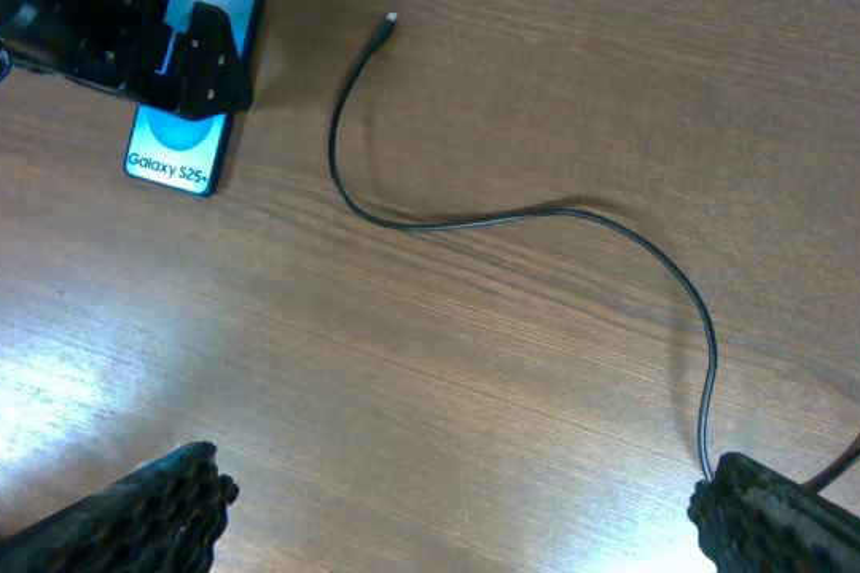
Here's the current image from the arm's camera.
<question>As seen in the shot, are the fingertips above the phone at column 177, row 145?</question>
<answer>No.</answer>
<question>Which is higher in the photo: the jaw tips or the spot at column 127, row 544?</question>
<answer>The jaw tips are higher in the photo.</answer>
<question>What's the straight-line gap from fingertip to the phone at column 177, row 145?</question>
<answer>The fingertips are 37.9 cm from the phone at column 177, row 145.</answer>
